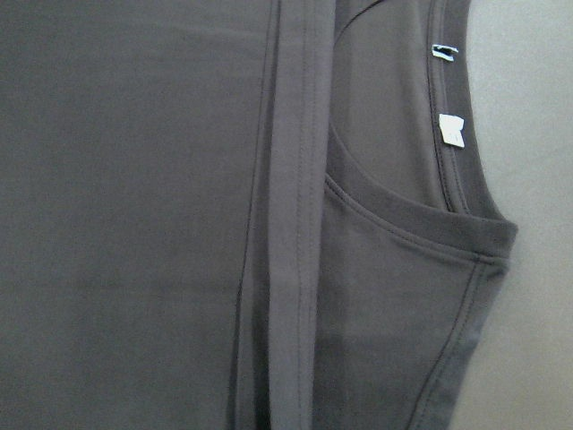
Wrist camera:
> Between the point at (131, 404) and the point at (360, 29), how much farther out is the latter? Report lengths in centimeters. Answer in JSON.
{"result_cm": 7.9}
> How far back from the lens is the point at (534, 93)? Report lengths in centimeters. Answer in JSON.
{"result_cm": 23.7}
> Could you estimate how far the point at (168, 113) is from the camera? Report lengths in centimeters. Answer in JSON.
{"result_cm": 22.3}
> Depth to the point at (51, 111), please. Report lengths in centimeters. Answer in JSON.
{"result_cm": 22.2}
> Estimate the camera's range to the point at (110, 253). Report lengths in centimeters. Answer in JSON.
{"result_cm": 19.3}
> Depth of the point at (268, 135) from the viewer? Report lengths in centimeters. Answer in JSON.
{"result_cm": 21.9}
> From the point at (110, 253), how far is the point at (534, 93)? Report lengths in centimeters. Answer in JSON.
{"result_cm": 24.4}
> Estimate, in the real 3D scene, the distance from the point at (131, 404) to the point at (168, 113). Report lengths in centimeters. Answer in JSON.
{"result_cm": 14.3}
